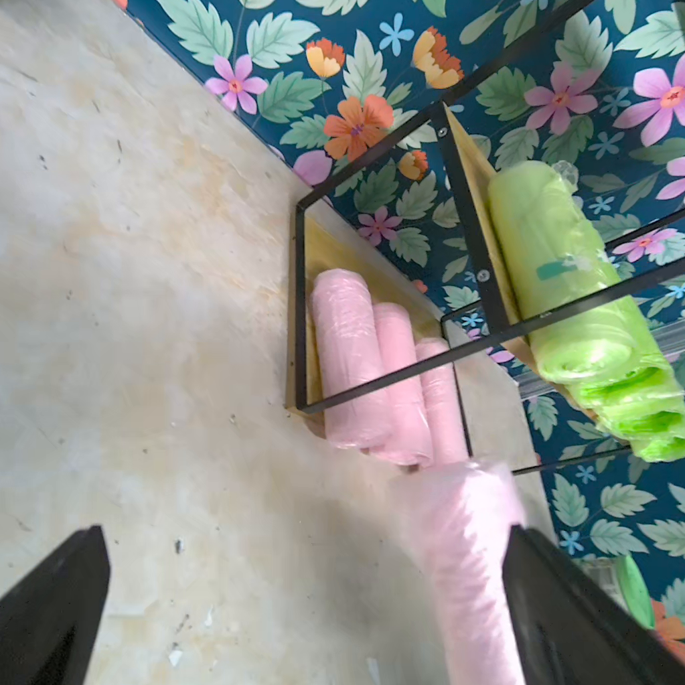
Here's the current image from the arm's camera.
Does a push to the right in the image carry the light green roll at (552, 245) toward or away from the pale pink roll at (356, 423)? away from
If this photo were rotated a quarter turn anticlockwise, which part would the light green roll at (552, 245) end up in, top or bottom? top
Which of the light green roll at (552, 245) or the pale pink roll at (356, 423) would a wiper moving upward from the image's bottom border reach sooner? the pale pink roll
